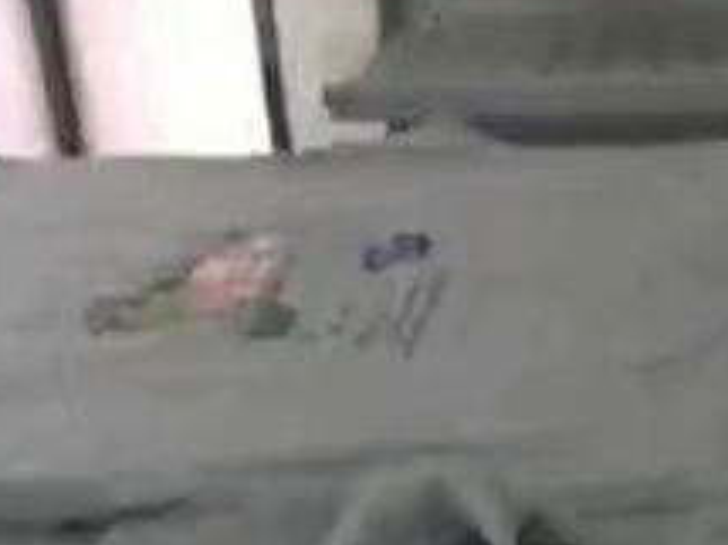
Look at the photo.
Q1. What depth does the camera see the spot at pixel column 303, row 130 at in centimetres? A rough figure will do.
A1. 132 cm

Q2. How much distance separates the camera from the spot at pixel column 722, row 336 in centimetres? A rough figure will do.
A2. 39 cm

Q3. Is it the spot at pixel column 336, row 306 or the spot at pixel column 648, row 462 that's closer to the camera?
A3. The spot at pixel column 648, row 462

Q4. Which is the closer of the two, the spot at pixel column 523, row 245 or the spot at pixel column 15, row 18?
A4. The spot at pixel column 523, row 245

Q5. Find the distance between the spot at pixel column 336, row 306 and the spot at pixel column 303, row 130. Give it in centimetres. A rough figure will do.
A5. 88 cm

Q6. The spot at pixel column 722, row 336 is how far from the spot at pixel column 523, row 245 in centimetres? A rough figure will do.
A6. 14 cm

